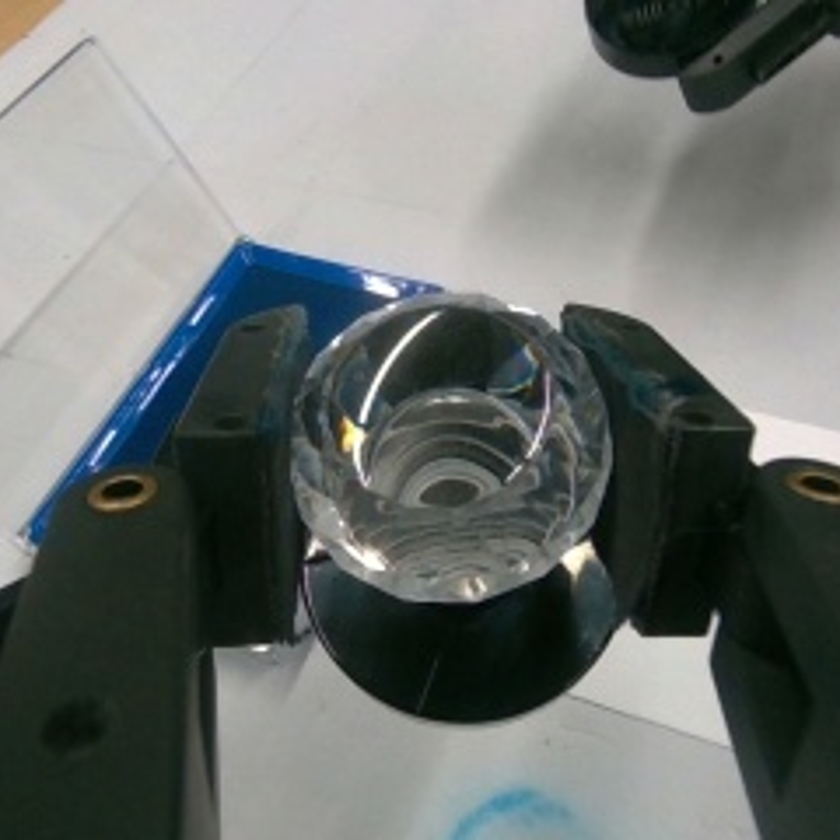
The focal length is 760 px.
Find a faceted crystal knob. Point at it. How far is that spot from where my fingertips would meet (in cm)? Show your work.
Where the fingertips would meet: pixel (430, 388), depth ≈ 10.8 cm
Faceted crystal knob: pixel (449, 414), depth ≈ 9.0 cm
Ahead = object depth - fingertip depth = 9.0 - 10.8 = -1.8 cm
Right of the fingertips ≈ 0.2 cm
Down from the fingertips ≈ 0.4 cm
Straight-line distance = √(ahead² + right² + down²) = √((-1.8)² + 0.2² + 0.4²) = 1.9 cm
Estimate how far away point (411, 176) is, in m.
0.33
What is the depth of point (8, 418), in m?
0.23
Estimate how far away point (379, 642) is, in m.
0.10
